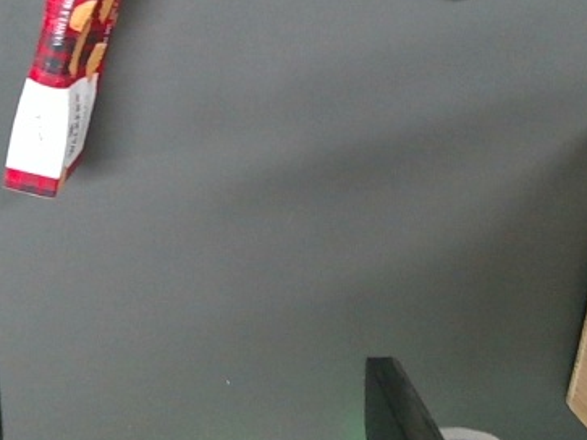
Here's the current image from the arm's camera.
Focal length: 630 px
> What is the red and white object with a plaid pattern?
A package of food
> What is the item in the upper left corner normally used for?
It is normally used to hold and protect a snack until it is eaten.
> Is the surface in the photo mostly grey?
Yes, it is.
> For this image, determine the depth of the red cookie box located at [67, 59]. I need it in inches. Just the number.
18
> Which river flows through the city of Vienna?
The Danube
